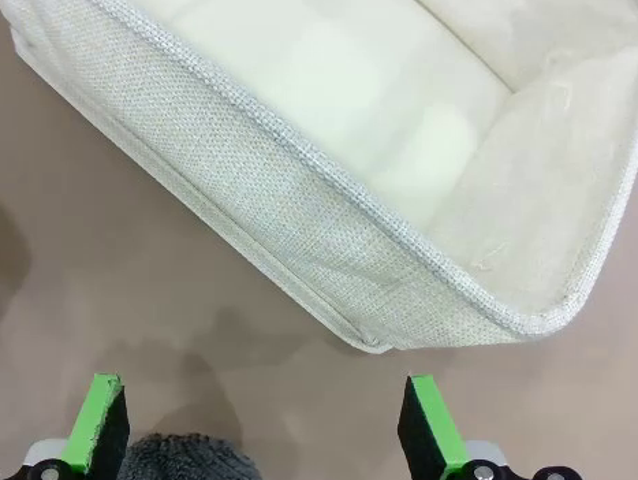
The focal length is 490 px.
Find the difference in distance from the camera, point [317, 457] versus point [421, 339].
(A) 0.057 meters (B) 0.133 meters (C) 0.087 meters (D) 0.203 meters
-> A
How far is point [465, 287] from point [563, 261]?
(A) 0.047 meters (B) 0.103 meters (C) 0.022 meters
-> A
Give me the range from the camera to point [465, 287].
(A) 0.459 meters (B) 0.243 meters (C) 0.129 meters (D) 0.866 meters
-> C
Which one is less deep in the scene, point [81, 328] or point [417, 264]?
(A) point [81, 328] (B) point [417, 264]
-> B
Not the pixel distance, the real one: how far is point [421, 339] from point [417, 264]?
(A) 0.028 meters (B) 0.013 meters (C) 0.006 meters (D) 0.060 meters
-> D
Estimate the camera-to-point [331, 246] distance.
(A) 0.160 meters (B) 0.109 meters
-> A
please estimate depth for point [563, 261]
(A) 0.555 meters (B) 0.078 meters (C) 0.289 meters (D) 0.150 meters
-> D
